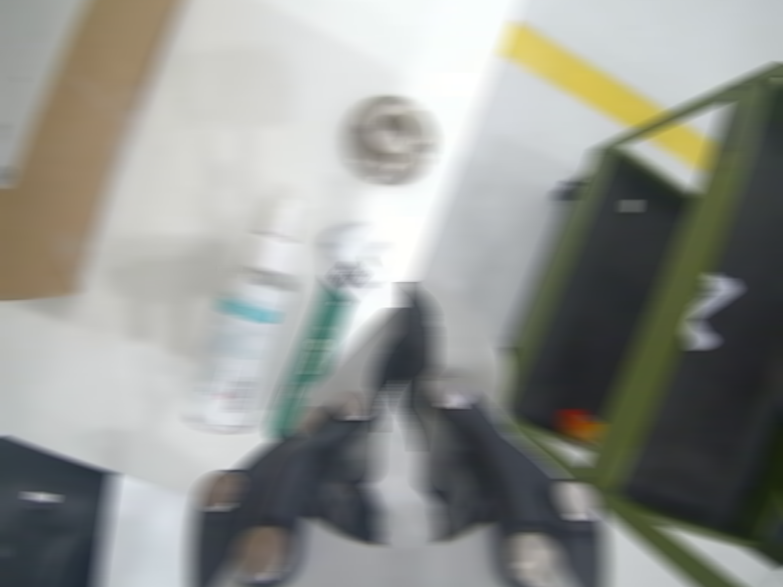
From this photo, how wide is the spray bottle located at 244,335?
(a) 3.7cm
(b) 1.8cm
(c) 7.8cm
a
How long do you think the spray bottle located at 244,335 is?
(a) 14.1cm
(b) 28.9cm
a
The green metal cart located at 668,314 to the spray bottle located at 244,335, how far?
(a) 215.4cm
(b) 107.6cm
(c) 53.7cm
c
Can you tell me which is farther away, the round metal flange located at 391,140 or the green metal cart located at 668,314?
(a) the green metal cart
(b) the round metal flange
a
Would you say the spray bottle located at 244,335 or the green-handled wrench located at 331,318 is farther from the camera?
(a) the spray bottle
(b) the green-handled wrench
b
